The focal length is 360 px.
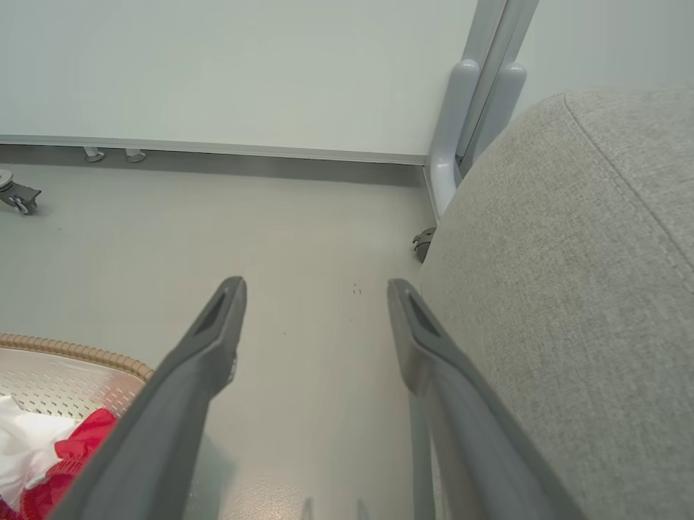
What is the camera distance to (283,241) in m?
0.576

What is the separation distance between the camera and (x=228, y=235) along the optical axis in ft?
1.882

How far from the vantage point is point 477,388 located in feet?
0.243

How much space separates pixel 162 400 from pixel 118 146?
0.716 metres

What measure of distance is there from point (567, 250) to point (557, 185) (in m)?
0.044

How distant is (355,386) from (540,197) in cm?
30.2

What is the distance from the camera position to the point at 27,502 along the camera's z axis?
25.4cm

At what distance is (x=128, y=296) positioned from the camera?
0.479 m

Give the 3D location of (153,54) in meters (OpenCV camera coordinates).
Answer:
(-0.293, -0.314, 0.500)

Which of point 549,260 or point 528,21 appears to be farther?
point 528,21

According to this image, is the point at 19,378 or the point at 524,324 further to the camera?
the point at 19,378

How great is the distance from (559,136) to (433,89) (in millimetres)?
376

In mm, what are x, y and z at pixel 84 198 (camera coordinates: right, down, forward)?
(-489, -116, 604)

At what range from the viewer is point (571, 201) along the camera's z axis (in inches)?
7.78

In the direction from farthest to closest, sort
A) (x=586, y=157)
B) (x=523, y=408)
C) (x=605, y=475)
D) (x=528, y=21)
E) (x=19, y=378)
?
1. (x=528, y=21)
2. (x=19, y=378)
3. (x=586, y=157)
4. (x=523, y=408)
5. (x=605, y=475)

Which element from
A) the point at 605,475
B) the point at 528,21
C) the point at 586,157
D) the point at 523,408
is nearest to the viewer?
the point at 605,475

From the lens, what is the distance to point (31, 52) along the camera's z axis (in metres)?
0.483

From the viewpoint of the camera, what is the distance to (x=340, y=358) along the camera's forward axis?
0.453 m

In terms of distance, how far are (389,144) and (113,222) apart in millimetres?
498

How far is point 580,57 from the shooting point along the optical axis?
0.526 m

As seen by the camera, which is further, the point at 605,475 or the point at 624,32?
the point at 624,32

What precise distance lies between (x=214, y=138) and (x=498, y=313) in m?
0.564

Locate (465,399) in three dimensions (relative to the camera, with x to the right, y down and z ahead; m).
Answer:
(0.023, 0.027, 0.072)
